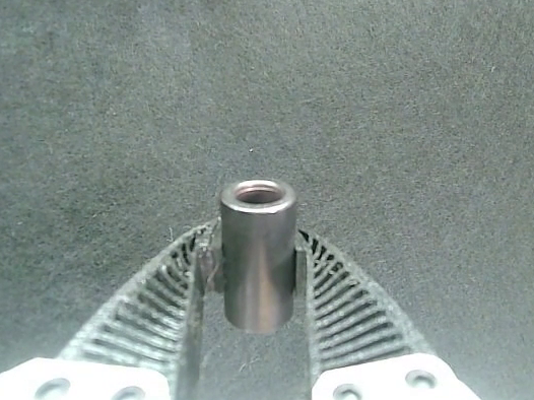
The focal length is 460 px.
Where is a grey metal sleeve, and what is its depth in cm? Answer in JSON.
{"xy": [259, 254], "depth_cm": 11.5}
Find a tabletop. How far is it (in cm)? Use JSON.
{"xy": [435, 77], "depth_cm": 24.0}
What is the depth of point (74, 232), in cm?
18.2
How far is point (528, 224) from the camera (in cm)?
23.1
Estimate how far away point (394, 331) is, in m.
0.09
